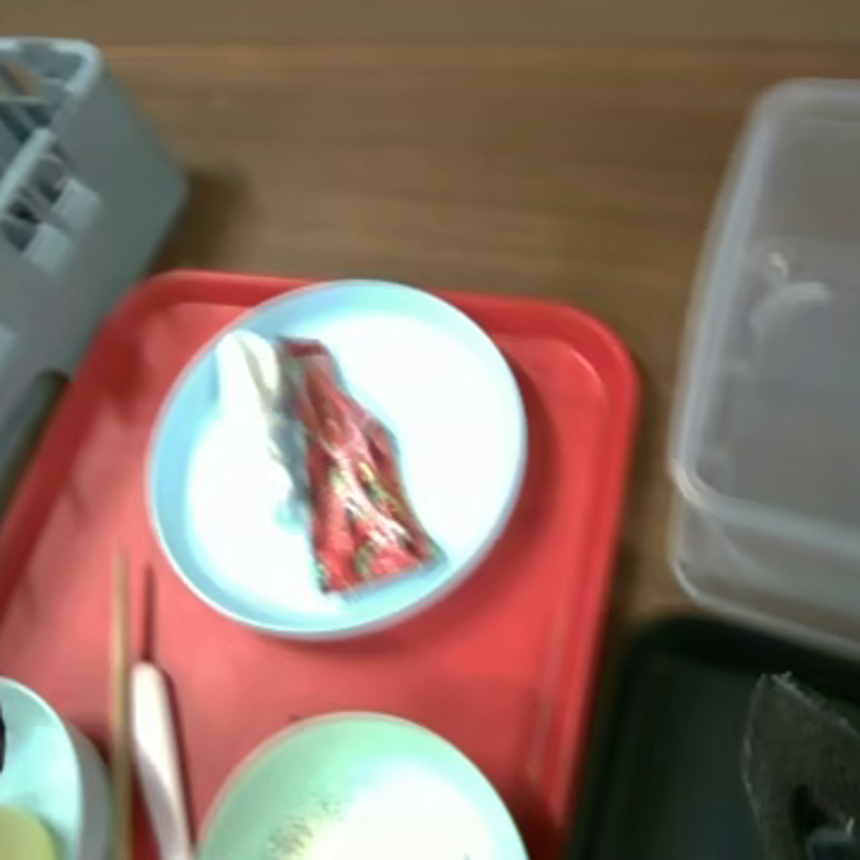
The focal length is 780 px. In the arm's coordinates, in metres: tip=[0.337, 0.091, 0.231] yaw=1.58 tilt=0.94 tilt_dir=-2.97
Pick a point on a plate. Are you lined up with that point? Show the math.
Plate: at (357, 789)
Where the gripper would land if lowered vertically: (496, 798)
Error right in the picture ≈ -0.054 m
Error up in the picture ≈ 0.004 m
Picture right, in the arm's axes = (cos(yaw), sin(yaw)) = (cos(1.58), sin(1.58)) = (-0.009, 1.000)
Picture up, in the arm's axes = (-sin(yaw), cos(yaw)) = (-1.000, -0.009)
Move = error right * picture right + error up * picture up = -0.054 * (-0.009, 1.000) + 0.004 * (-1.000, -0.009) = (-0.004, -0.054) m
New position = tip + move = (0.337, 0.091) + (-0.004, -0.054) = (0.333, 0.037) m
Distance to move = sqrt((-0.004)^2 + (-0.054)^2) = 0.054 m
Lined up (within 0.02 m)? 0.054 >= 0.02, so no
